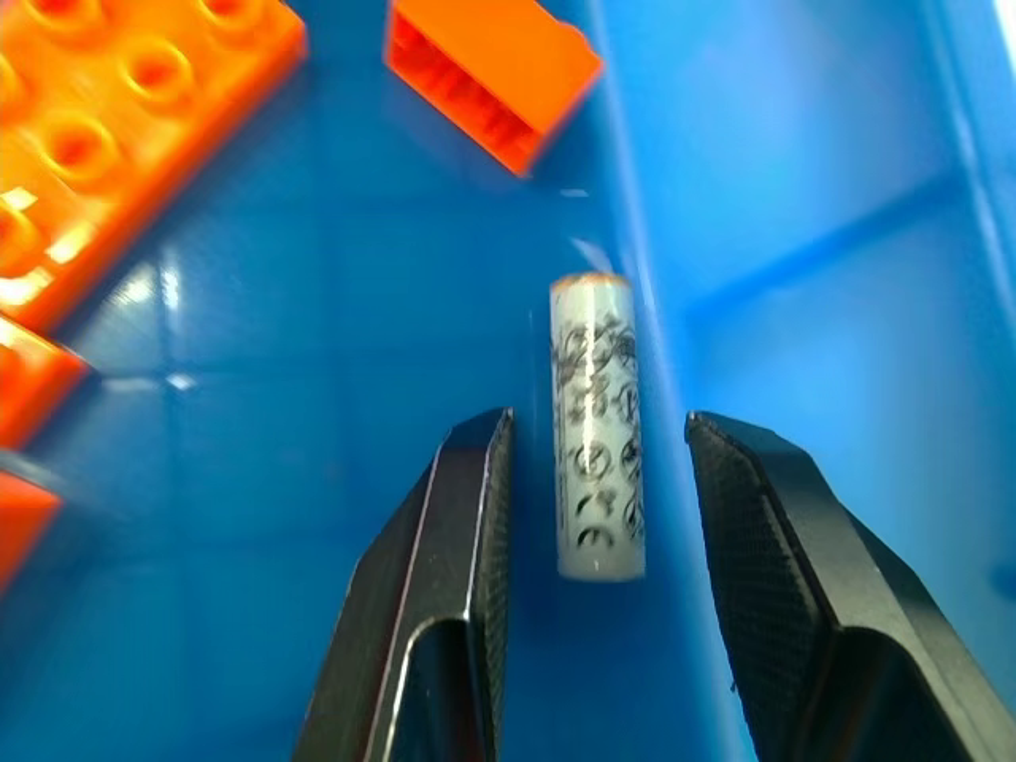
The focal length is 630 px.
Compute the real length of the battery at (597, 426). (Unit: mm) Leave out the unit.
47
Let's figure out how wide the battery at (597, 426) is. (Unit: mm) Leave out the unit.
13
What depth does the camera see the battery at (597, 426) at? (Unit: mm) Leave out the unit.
95
